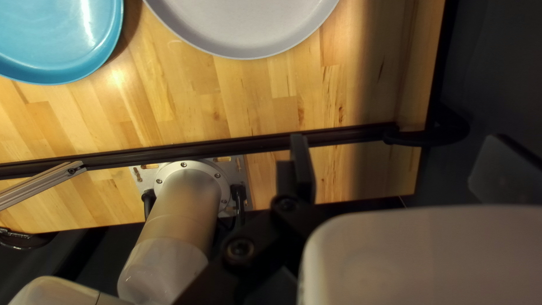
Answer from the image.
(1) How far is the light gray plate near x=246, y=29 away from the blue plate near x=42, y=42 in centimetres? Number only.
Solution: 26.1
